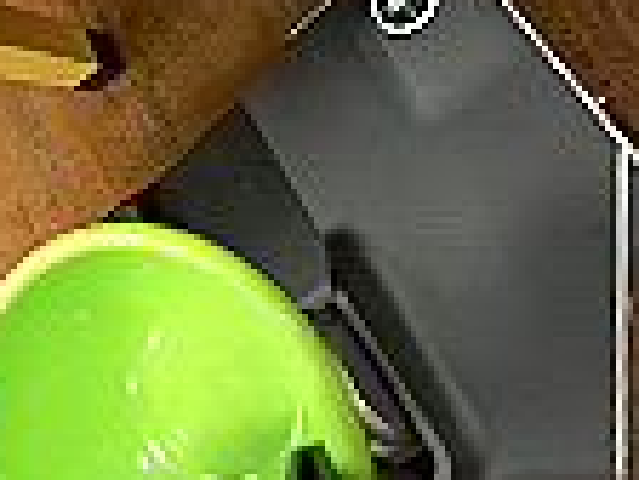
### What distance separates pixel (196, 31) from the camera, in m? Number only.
0.811

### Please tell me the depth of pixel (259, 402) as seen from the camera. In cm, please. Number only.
15.3

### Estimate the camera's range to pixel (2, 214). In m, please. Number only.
1.072

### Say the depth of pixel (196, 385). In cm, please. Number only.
15.7

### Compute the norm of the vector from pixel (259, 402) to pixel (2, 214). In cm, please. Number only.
115.1

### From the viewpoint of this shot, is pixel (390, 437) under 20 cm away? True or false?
False

